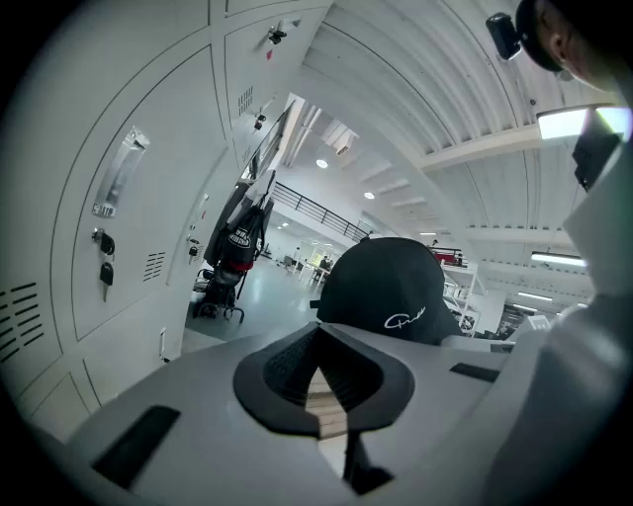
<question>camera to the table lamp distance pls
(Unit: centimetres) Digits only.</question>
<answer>Can't see any table lamp</answer>
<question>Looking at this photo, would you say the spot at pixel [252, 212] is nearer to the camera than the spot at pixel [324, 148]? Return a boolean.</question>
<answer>True</answer>
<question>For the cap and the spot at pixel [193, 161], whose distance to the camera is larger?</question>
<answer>spot at pixel [193, 161]</answer>
